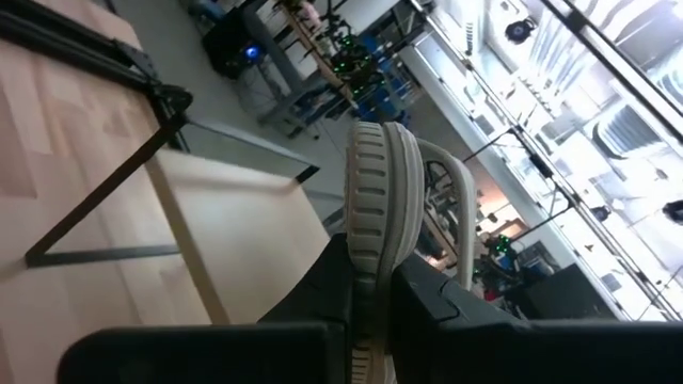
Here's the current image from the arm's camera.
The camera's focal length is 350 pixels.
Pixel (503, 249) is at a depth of 319 centimeters.
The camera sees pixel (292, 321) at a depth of 6 centimeters.
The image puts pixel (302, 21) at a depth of 337 centimeters.
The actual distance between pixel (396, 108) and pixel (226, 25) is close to 231 centimeters.
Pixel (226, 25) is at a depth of 318 centimeters.
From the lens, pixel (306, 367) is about 4 centimeters away.
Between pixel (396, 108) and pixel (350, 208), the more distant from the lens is pixel (396, 108).
